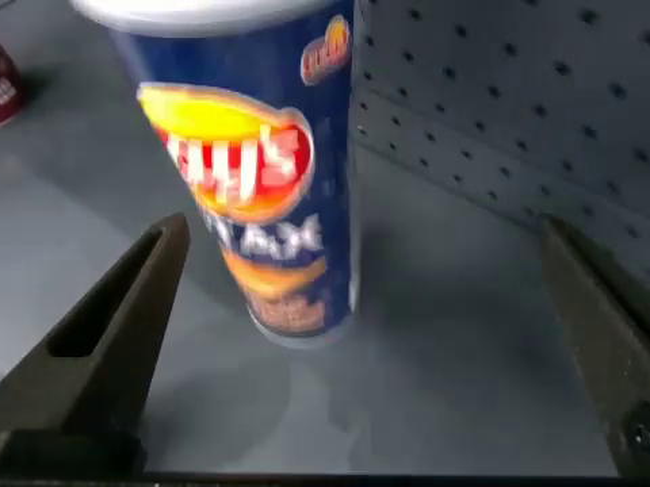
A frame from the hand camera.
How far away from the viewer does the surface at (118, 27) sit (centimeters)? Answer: 8.2
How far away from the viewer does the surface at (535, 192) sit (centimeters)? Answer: 28.0
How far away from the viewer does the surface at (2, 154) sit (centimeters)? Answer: 33.4
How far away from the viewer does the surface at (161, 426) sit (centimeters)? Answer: 23.6
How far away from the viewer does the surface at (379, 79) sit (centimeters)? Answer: 28.7
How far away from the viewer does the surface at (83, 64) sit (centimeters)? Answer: 38.6
